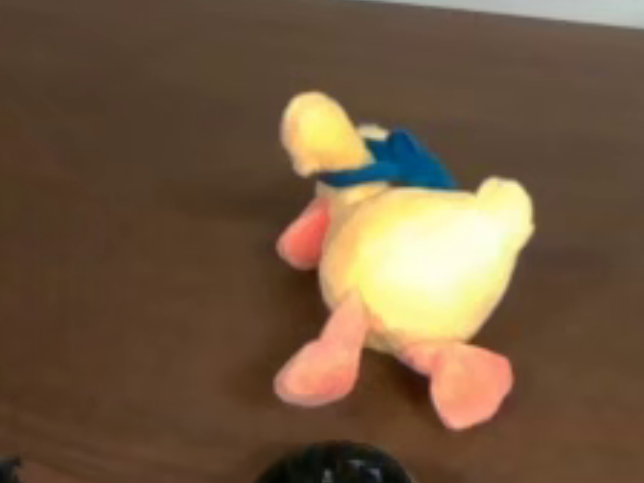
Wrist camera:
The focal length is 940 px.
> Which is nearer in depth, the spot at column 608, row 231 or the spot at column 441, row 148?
The spot at column 608, row 231 sits closer.
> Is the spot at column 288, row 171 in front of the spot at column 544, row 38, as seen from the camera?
yep
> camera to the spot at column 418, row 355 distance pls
Somewhere near 32.6 centimetres.
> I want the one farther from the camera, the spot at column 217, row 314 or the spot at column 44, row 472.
The spot at column 217, row 314, it's more distant.
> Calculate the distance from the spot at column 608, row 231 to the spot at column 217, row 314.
I get 17.4 centimetres.
